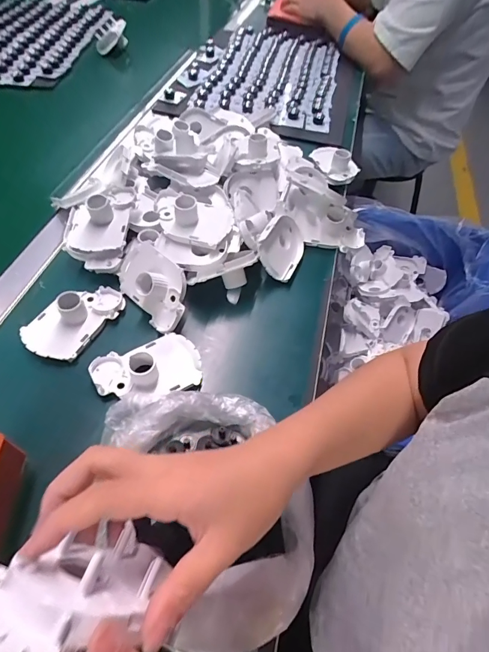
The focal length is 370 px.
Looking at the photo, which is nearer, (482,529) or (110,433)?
(482,529)

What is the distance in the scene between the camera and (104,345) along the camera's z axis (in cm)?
41.3

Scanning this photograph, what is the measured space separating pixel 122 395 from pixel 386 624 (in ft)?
0.89

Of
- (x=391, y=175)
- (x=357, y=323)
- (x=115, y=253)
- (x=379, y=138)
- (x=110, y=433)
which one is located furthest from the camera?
(x=391, y=175)

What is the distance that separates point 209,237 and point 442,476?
0.32m

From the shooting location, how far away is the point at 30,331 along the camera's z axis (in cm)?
39.4

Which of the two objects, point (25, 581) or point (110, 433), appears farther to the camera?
point (110, 433)

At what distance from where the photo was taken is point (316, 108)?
2.289ft

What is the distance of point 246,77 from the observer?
30.08 inches

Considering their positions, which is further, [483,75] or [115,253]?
[483,75]

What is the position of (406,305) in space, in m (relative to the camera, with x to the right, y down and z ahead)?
(0.336, -0.042, 0.774)

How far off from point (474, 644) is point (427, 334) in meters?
0.69

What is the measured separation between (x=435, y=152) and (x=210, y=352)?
96.4 centimetres

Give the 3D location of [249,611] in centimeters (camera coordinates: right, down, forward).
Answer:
(0.3, 19.3, 25.3)

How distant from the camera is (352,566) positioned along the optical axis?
29.6 centimetres

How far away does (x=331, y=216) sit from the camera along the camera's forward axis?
0.50 meters

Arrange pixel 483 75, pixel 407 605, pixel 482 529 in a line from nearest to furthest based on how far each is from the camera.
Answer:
pixel 482 529
pixel 407 605
pixel 483 75

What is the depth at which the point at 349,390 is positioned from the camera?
333 millimetres

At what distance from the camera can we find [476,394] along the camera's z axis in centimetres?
23.7

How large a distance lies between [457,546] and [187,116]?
0.66 meters

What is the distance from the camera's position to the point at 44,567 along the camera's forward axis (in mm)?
178

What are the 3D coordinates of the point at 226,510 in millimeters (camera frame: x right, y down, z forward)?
(-9, 98, 198)

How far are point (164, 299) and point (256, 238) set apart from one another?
0.432 ft
